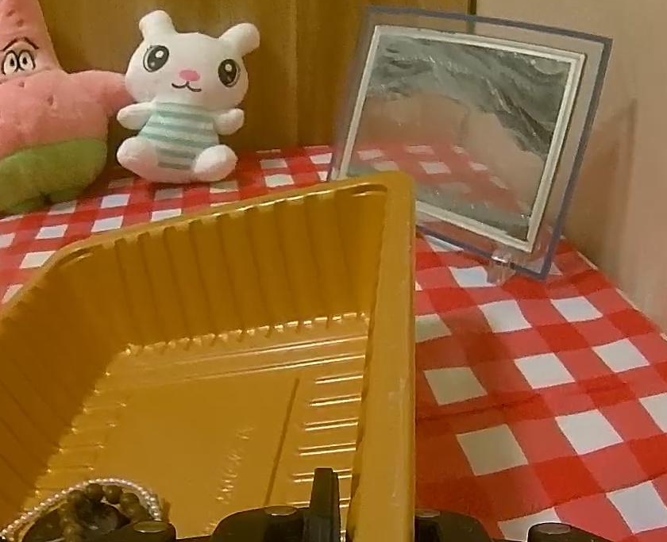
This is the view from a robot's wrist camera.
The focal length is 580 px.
1. Quick one: depth of pixel column 310, row 451?
A) 20.4 cm B) 11.3 cm
A
2. How far does the camera sit from pixel column 275, row 371?
A) 25.5 cm B) 9.0 cm C) 15.1 cm
A
3. From the camera, how far is pixel column 487, row 178?
A) 40.3 cm B) 25.7 cm C) 63.1 cm
A
4. How far is pixel column 355, row 282 from where the picture was taken?
A) 6.9 cm B) 26.9 cm C) 13.7 cm D) 53.1 cm
B
